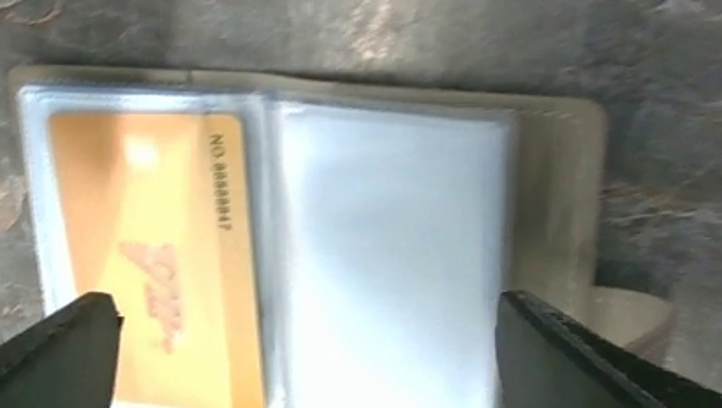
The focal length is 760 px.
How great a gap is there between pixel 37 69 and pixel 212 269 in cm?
7.9

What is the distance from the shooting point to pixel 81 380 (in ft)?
0.39

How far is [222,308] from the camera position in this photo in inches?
7.78

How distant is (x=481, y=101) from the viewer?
6.69 inches

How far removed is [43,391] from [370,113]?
86 millimetres

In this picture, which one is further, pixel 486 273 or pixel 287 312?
pixel 287 312

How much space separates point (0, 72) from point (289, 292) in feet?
0.36

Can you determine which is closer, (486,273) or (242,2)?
(486,273)

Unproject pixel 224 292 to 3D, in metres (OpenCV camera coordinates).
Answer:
(-0.036, 0.023, 0.196)

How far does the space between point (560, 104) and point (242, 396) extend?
11.3cm

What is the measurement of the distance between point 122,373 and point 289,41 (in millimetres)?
106

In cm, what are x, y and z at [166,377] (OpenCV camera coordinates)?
(-5.5, 4.9, 20.9)

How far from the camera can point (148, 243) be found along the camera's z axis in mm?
197

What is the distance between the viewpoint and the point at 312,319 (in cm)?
18.5

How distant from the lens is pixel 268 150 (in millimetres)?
181

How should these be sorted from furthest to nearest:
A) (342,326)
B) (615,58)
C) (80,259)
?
(80,259) → (342,326) → (615,58)

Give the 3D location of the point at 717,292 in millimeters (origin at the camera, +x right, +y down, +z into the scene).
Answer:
(75, 19, 164)

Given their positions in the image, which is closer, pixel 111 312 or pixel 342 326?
pixel 111 312

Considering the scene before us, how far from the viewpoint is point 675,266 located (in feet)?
0.54

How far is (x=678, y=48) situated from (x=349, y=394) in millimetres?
106

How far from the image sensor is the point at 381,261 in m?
0.17

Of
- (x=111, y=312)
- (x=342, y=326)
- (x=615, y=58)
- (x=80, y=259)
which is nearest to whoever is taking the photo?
(x=111, y=312)

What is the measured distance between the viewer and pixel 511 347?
135mm
